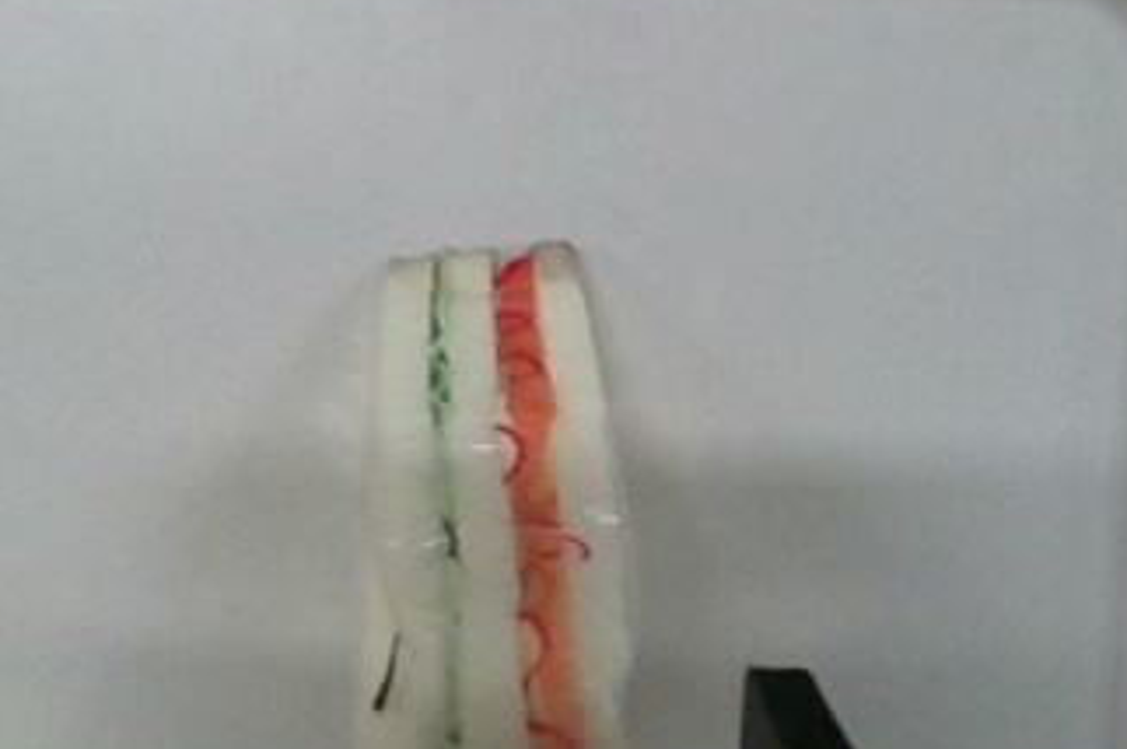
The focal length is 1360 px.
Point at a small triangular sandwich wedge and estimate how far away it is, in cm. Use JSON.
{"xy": [495, 621], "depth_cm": 25.5}
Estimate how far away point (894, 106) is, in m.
0.34
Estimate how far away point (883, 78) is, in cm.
34.3
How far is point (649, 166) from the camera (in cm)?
34.2
